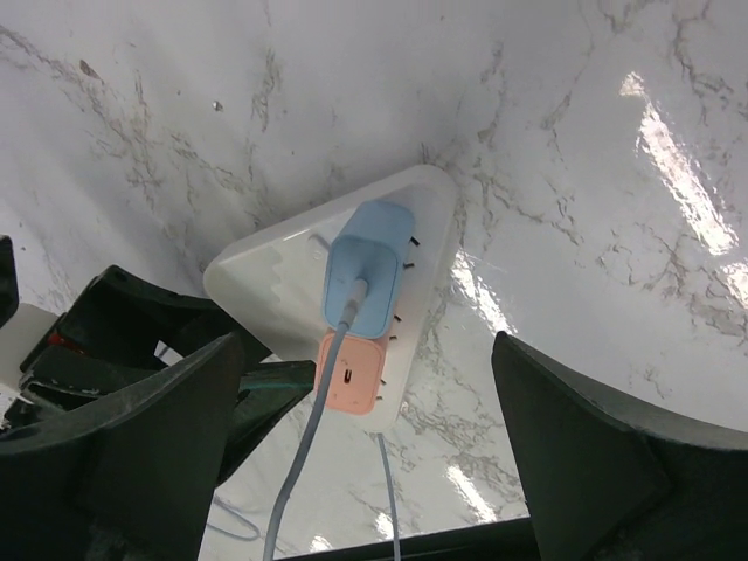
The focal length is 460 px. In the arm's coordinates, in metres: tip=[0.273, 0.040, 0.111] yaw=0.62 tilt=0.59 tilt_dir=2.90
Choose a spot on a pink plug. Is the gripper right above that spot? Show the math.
Pink plug: at (351, 372)
Where the gripper would land: (394, 310)
Error right in the image ≈ -0.019 m
Error up in the image ≈ -0.033 m
Image right, in the arm's axes = (cos(yaw), sin(yaw)) = (cos(0.62), sin(0.62)) = (0.814, 0.581)
Image up, in the arm's axes = (-sin(yaw), cos(yaw)) = (-0.581, 0.814)
Move = error right · image right + error up · image up = -0.019 · (0.814, 0.581) + (-0.033) · (-0.581, 0.814) = (0.004, -0.038) m
Goal = tip + move = (0.273, 0.040) + (0.004, -0.038) = (0.277, 0.002) m
Distance to move = √(0.004² + (-0.038)²) = 0.038 m
Lined up (within 0.02 m)? 0.038 ≥ 0.02, so no
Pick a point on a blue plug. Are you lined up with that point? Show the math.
Blue plug: at (365, 275)
Where the gripper would land: (394, 310)
Error right in the image ≈ -0.010 m
Error up in the image ≈ 0.013 m
Image right, in the arm's axes = (cos(yaw), sin(yaw)) = (cos(0.62), sin(0.62)) = (0.814, 0.581)
Image up, in the arm's axes = (-sin(yaw), cos(yaw)) = (-0.581, 0.814)
Move = error right · image right + error up · image up = -0.010 · (0.814, 0.581) + 0.013 · (-0.581, 0.814) = (-0.016, 0.005) m
Goal = tip + move = (0.273, 0.040) + (-0.016, 0.005) = (0.257, 0.045) m
Distance to move = √((-0.016)² + 0.005²) = 0.017 m
Lined up (within 0.02 m)? 0.017 < 0.02, so yes
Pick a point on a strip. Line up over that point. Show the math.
Strip: at (421, 222)
Where the gripper would land: (394, 310)
Error right in the image ≈ -0.003 m
Error up in the image ≈ 0.021 m
Image right, in the arm's axes = (cos(yaw), sin(yaw)) = (cos(0.62), sin(0.62)) = (0.814, 0.581)
Image up, in the arm's axes = (-sin(yaw), cos(yaw)) = (-0.581, 0.814)
Move = error right · image right + error up · image up = -0.003 · (0.814, 0.581) + 0.021 · (-0.581, 0.814) = (-0.015, 0.015) m
Goal = tip + move = (0.273, 0.040) + (-0.015, 0.015) = (0.258, 0.055) m
Distance to move = √((-0.015)² + 0.015²) = 0.021 m
Already lined up (within 0.02 m)? 0.021 ≥ 0.02, so no
